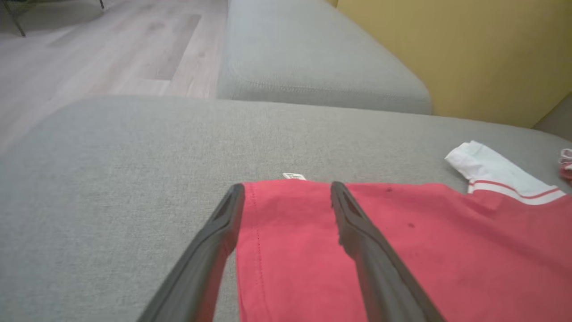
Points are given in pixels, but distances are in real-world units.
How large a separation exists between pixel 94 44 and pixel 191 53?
0.537 metres

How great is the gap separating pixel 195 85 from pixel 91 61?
22.16 inches

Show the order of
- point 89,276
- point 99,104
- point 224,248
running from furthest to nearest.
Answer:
point 99,104
point 89,276
point 224,248

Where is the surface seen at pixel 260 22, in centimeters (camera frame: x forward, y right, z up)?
(67.9, -8.0, 46.7)

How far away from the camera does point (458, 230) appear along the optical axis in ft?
0.679

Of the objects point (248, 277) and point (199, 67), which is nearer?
point (248, 277)

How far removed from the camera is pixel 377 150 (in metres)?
0.284

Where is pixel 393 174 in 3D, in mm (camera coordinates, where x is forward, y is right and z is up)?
(252, 125, -5)

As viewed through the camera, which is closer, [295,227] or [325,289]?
[325,289]

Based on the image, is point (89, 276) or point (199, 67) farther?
point (199, 67)

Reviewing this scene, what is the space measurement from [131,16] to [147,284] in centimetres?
216.3

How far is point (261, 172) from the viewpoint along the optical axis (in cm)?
22.8

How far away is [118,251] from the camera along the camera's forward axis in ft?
0.522

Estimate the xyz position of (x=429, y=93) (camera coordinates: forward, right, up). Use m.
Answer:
(0.596, 0.397, 0.214)

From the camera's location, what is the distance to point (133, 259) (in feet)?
0.515

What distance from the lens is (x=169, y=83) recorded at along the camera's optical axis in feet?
3.366

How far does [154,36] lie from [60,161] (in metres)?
1.563

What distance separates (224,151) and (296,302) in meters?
0.167

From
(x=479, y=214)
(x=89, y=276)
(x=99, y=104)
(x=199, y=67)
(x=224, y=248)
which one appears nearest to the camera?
(x=224, y=248)

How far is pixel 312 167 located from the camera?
242 millimetres

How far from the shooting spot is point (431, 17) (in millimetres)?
627

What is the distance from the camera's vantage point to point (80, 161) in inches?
8.44

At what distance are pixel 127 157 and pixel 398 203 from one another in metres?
0.281
